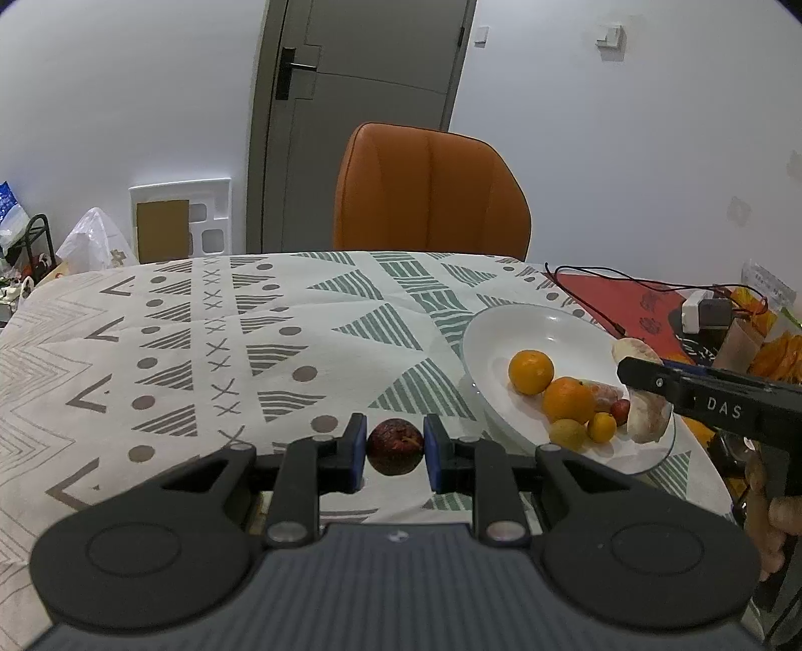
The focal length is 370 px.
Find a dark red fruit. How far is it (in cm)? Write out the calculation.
Location: (394, 448)
Endpoints: (394, 418), (394, 474)
Apparent size = 474 − 418 = 56 px
Real size ≈ 2.1 cm
Distance from the camera = focal length × real size ÷ apparent size = 370 × 2.1 ÷ 56 = 13.9 cm
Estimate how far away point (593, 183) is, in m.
0.913
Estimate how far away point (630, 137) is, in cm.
75.3
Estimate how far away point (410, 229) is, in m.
0.743
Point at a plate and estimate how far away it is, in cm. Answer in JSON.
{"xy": [577, 346], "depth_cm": 34.4}
